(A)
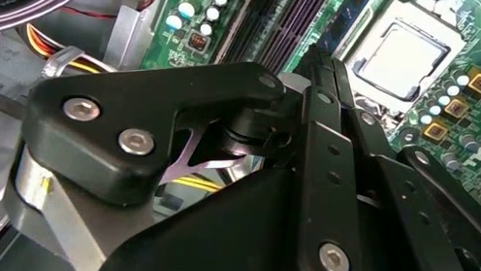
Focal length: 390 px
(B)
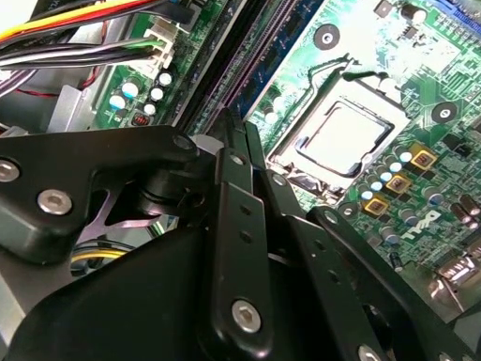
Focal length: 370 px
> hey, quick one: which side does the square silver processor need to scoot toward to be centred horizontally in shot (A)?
left
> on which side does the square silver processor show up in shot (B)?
right
